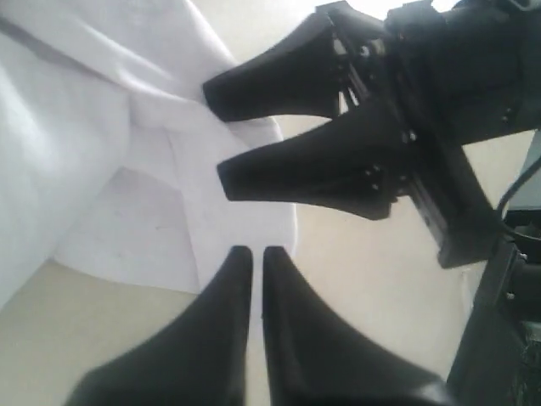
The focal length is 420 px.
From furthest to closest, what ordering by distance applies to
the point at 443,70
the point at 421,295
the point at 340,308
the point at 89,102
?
the point at 421,295 > the point at 340,308 > the point at 89,102 > the point at 443,70

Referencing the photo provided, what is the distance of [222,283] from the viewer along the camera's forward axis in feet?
0.334

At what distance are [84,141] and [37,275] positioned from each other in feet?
0.228

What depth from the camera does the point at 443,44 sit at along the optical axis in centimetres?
16.7

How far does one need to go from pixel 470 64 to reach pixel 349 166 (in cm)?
6.3

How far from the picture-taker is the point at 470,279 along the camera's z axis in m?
0.506

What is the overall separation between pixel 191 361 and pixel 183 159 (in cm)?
20.1

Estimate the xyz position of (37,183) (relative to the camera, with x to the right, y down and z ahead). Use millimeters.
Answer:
(-104, -9, 188)

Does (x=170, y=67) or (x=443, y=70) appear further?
(x=170, y=67)

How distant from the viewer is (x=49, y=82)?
20.0cm

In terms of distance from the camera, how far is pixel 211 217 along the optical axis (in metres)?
0.271

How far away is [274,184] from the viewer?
17.6 centimetres

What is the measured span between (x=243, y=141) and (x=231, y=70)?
0.052m

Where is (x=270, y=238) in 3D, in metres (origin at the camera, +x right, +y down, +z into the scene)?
(0.000, 0.025, 0.297)

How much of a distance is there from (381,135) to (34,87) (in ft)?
0.526

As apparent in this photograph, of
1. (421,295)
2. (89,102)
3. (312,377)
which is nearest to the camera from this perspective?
(312,377)

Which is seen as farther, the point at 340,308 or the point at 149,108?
the point at 340,308

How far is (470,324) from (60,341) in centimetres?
45.2

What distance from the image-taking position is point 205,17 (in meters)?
0.288

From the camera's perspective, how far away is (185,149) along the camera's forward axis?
0.834ft

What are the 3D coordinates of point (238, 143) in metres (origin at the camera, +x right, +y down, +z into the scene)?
(-0.021, -0.038, 0.264)

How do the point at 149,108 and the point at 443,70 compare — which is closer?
the point at 443,70

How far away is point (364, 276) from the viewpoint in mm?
370
